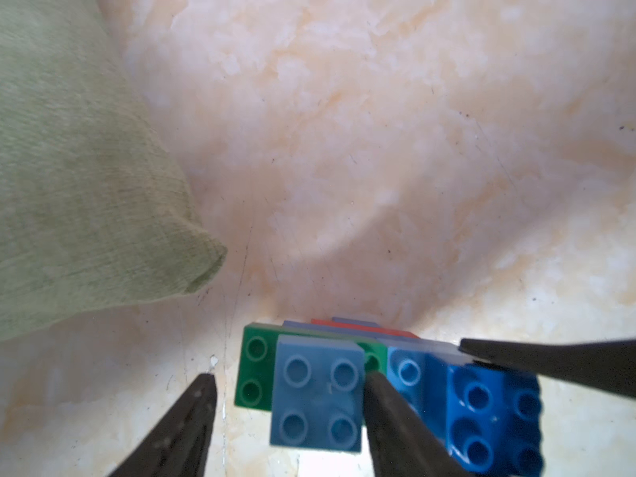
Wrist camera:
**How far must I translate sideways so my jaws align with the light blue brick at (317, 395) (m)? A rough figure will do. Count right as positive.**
0.01

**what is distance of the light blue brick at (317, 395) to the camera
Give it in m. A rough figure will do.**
0.09

